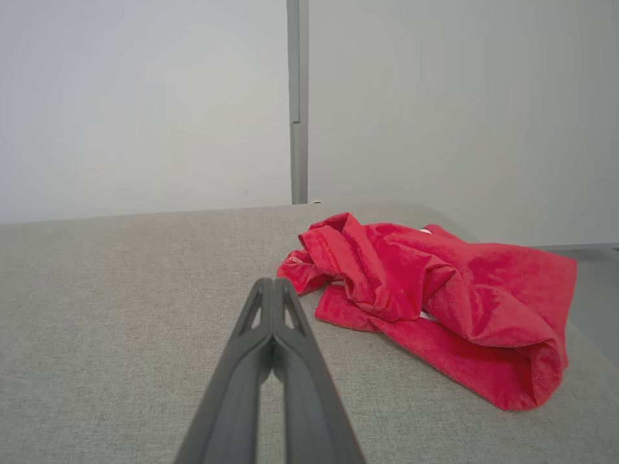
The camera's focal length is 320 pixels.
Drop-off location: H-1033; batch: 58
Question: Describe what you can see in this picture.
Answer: A crumpled red cloth lies on a grey, fabric-like surface in front of pale panels, with the gripper's fingers reaching in from the bottom.

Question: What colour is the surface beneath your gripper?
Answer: The surface is grey.

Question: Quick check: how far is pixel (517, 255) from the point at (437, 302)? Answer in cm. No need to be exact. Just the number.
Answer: 10

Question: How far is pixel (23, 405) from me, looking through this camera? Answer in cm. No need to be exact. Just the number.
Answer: 19

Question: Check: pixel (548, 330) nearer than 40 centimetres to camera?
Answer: Yes.

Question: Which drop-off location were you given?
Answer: Location H-1033

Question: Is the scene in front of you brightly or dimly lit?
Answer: Brightly and fairly evenly lit

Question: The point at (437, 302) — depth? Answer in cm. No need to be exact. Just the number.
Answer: 26

